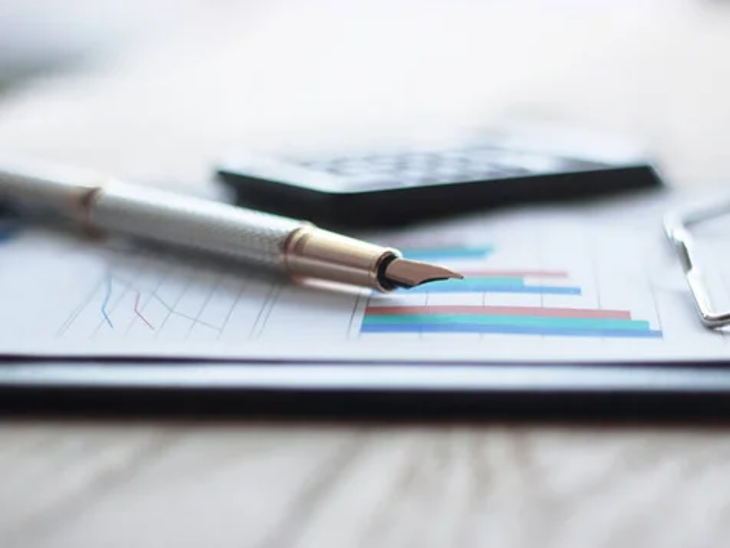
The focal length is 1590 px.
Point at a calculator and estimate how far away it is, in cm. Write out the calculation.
Pixel: (428, 180)
Opposite edges: (223, 180), (655, 171)
Size in pixels = sqrt((655 - 223)^2 + (180 - 171)^2) = 432 px
Actual size: about 12.2 cm
Depth = focal length * actual size / size in pixels = 1590 * 12.2 / 432 = 44.9 cm
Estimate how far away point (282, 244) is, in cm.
38.4
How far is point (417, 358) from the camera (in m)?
0.34
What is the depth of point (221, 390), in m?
0.34
